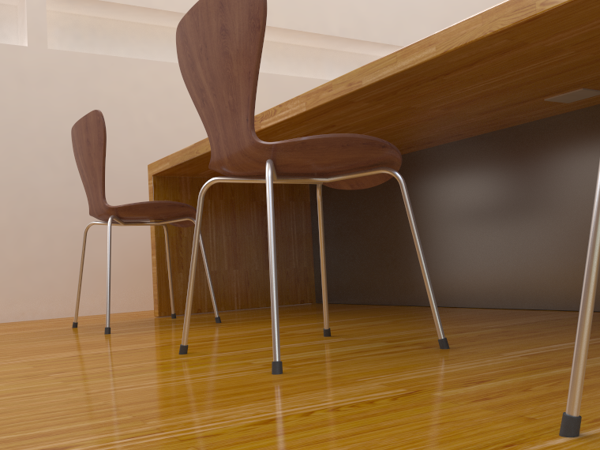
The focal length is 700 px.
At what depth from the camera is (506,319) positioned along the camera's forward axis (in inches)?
71.8

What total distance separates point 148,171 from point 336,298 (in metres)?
0.94

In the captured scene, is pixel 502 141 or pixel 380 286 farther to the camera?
pixel 380 286

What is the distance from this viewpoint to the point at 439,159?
7.90 feet

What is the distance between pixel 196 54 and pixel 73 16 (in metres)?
2.37

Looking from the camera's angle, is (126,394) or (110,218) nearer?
(126,394)

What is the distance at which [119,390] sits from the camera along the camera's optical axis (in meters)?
1.05

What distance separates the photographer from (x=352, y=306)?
107 inches

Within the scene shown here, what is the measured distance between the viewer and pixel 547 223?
79.4 inches

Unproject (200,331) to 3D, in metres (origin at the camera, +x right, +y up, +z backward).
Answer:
(-0.28, -0.30, -1.98)

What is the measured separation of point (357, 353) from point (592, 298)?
726 millimetres

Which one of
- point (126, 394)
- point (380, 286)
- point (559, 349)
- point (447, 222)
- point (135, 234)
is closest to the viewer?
point (126, 394)

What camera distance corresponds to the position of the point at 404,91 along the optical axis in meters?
1.61

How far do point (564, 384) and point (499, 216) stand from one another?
4.40ft

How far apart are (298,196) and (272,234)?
194 centimetres

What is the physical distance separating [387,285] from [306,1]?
6.43 ft

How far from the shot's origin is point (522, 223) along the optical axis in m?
2.10

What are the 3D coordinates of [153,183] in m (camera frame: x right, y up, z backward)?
(-0.58, 0.16, -2.78)

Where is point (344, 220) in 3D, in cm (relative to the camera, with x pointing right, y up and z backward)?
(19, 2, -291)

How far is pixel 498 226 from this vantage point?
218 cm

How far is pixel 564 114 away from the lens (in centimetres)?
196

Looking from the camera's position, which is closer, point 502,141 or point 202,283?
point 502,141

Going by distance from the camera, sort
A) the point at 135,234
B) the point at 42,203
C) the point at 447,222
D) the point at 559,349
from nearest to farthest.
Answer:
the point at 559,349, the point at 447,222, the point at 42,203, the point at 135,234
